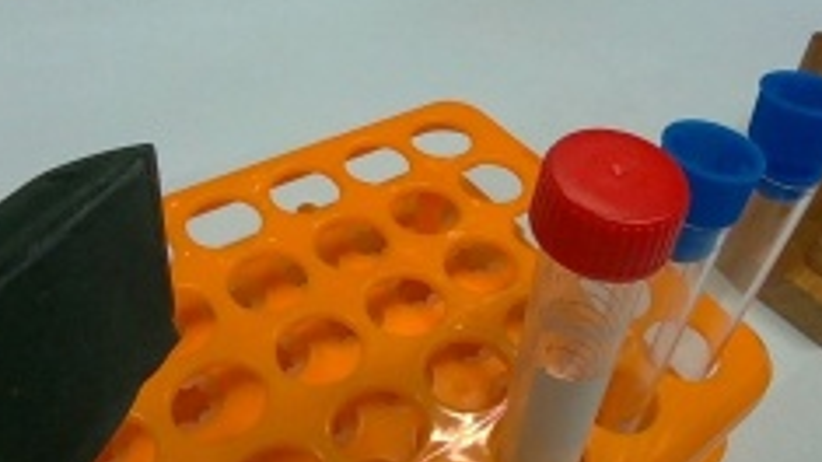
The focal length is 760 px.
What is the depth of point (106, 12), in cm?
33.9
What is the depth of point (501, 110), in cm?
31.9
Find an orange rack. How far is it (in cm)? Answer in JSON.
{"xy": [299, 453], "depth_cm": 14.4}
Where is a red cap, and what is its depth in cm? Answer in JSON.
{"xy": [610, 197], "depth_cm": 10.0}
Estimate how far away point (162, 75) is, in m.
0.309
